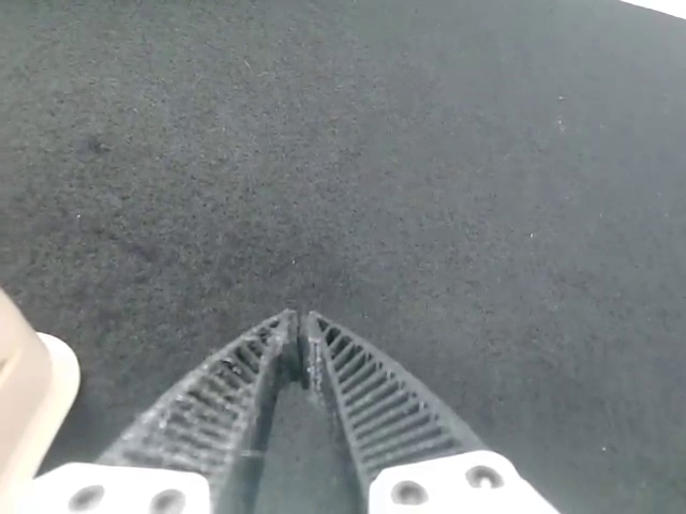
whether the point at (382, 253) is farther from the viewer than the point at (429, 149)
(a) Yes
(b) No
b
Estimate how far from the lens the point at (348, 316) is.
(a) 32 cm
(b) 19 cm
b
Is the distance from the camera to the point at (87, 53) smaller than the distance from the camera to the point at (658, 362)?
(a) No
(b) Yes
a
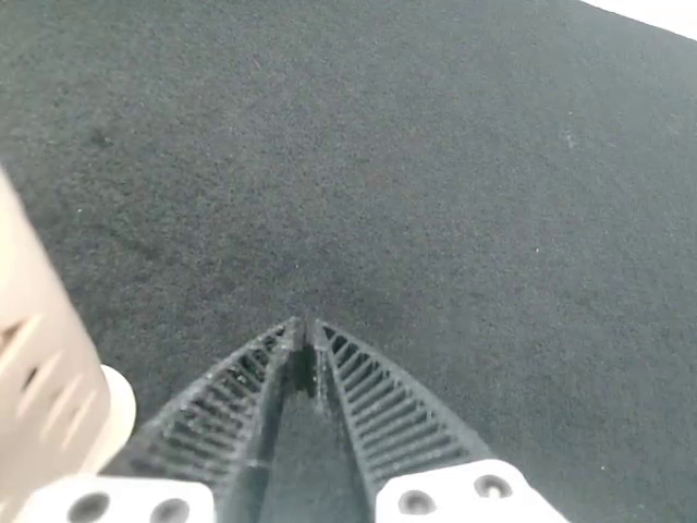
whether the point at (310, 423) is farther from the viewer than the point at (369, 218)
(a) No
(b) Yes
a
Estimate how far from the lens the point at (188, 205) is.
(a) 6 cm
(b) 34 cm
(c) 19 cm
(d) 11 cm
c
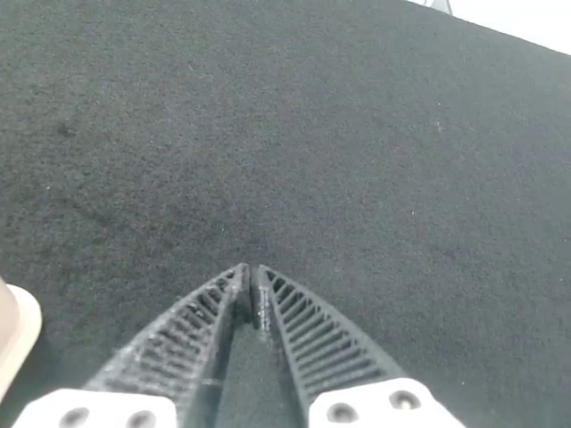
whether the point at (78, 60) is farther from the viewer than the point at (211, 227)
(a) Yes
(b) No
a
Estimate how far from the lens the point at (352, 25) is.
(a) 14 cm
(b) 29 cm
b
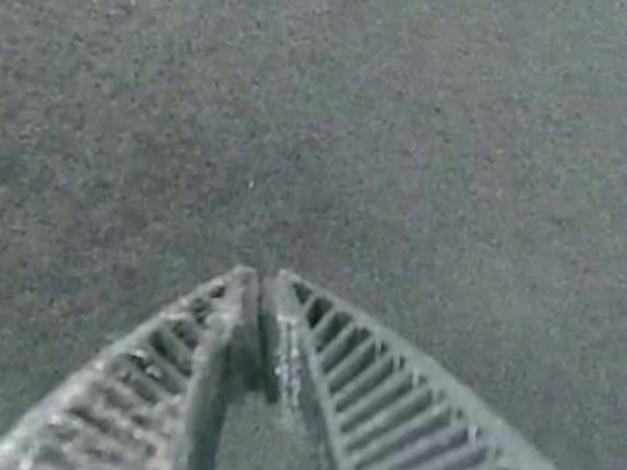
Estimate how far from the lens the point at (285, 235) is.
(a) 11 cm
(b) 18 cm
(c) 29 cm
b
